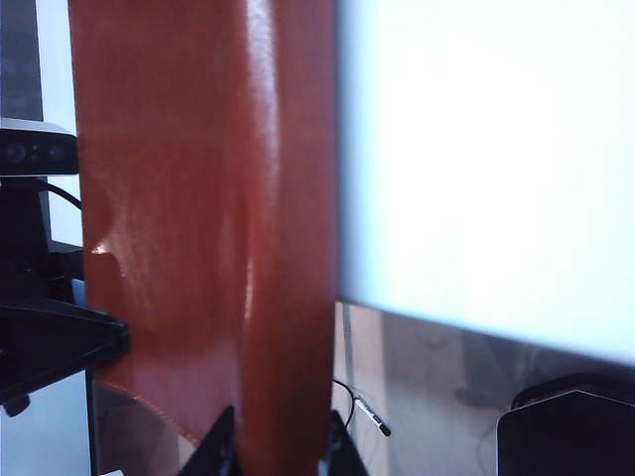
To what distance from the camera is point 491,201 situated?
7.3 centimetres

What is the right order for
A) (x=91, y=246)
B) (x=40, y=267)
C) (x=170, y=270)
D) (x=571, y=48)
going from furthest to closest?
(x=40, y=267)
(x=91, y=246)
(x=170, y=270)
(x=571, y=48)

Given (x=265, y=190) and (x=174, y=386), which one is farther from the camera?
(x=174, y=386)

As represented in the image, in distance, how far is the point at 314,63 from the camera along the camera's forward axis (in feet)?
0.28

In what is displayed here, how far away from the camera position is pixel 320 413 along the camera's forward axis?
0.09 meters

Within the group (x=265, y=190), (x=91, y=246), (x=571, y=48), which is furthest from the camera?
(x=91, y=246)

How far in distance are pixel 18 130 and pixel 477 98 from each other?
206mm

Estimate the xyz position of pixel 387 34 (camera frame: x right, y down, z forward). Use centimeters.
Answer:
(1.3, -4.0, 8.9)

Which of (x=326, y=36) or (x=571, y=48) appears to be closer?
(x=571, y=48)

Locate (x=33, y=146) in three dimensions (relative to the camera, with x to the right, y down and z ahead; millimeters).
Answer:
(-132, -41, 206)

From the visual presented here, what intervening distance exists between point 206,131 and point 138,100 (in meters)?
0.04

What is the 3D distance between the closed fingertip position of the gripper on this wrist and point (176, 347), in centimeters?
6.2

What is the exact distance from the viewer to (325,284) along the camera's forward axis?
8.8cm

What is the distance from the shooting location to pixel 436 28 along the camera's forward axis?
79 mm

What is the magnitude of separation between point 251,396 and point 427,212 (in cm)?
4.7

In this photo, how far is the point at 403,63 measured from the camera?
0.09 meters

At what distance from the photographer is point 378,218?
9.5 cm

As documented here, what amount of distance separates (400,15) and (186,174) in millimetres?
68

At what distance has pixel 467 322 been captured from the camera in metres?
0.08

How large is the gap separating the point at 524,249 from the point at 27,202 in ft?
0.77

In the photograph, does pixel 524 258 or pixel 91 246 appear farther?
pixel 91 246

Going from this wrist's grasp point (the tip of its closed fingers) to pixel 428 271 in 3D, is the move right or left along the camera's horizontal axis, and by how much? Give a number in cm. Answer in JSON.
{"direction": "right", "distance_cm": 2.9}

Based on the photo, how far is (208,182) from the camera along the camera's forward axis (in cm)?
11.3

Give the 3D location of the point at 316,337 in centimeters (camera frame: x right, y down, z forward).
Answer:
(-0.1, 1.9, 8.6)

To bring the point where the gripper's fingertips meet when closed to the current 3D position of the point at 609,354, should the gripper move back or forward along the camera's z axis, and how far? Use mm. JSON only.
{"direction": "back", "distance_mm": 36}

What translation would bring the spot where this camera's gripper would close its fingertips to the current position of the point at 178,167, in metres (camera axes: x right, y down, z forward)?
(-0.031, -0.056, 0.029)

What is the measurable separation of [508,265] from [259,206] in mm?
43
